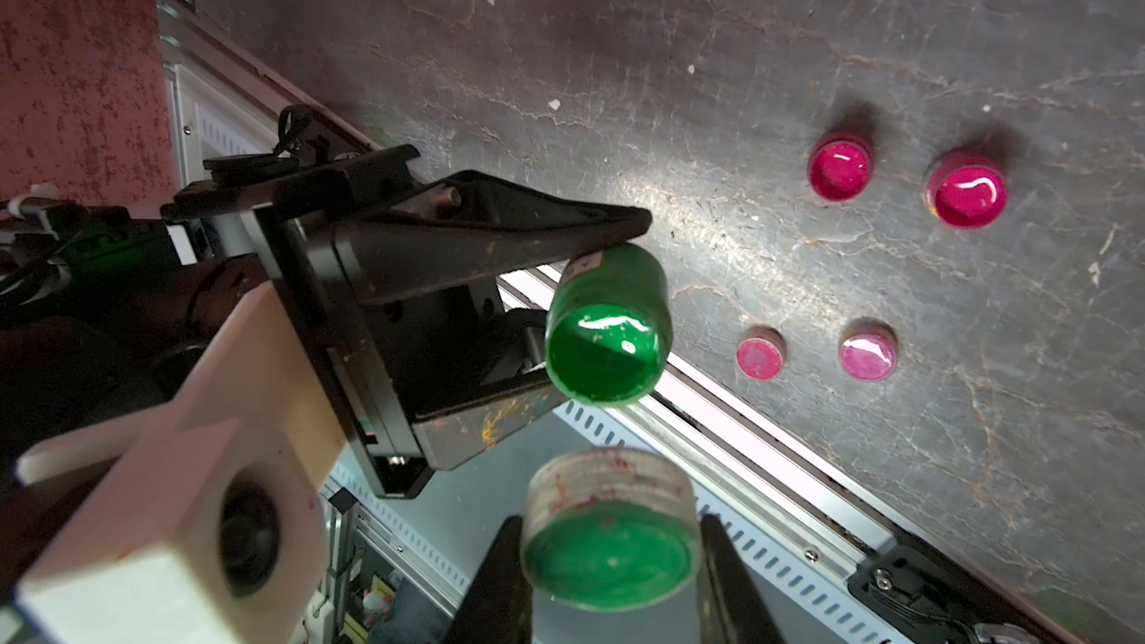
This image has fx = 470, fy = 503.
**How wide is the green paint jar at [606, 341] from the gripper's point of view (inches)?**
1.2

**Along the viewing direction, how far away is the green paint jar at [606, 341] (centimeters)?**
11.3

